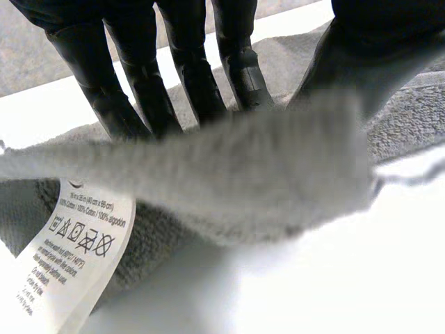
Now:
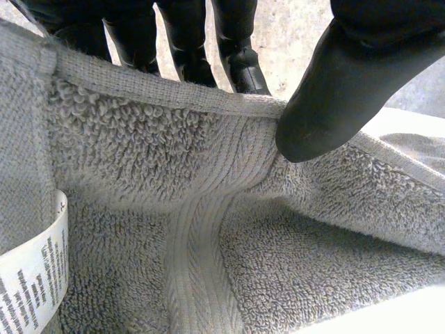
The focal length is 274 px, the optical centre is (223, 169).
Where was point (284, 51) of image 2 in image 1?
out of view
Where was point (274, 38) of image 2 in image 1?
out of view
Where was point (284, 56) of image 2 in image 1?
out of view
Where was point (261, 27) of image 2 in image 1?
out of view
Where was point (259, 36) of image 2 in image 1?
out of view
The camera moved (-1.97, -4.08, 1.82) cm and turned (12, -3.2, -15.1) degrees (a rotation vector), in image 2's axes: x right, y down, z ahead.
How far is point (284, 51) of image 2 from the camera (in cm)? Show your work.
Same point in image 1: out of view, so can't triangulate
Depth ≈ 70.3 cm
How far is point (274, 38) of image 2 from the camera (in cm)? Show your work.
Same point in image 1: out of view, so can't triangulate
Depth ≈ 67.9 cm
